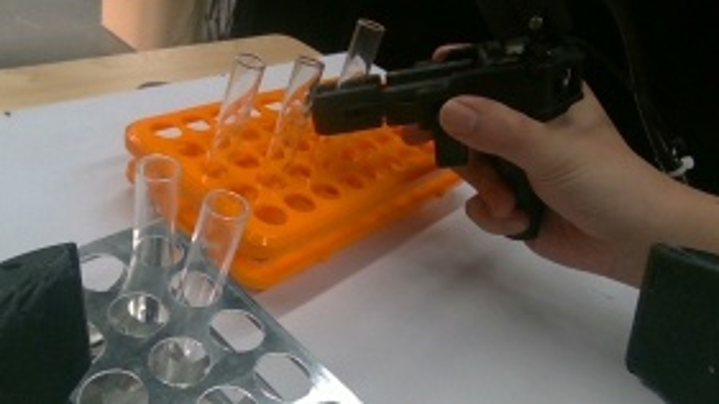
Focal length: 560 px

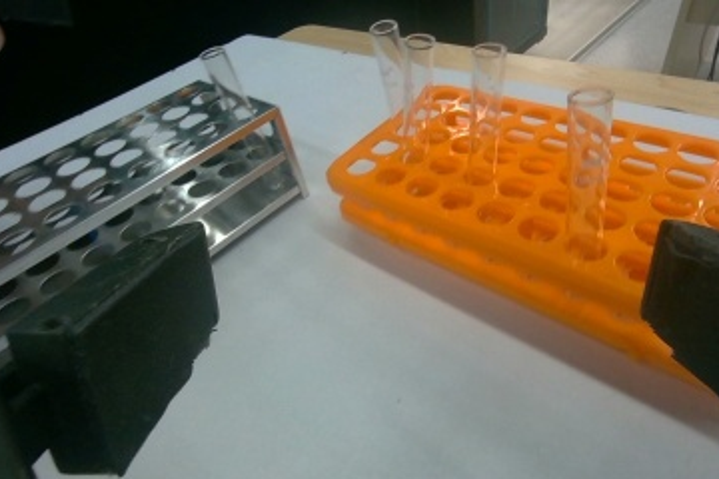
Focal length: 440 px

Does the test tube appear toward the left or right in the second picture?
right
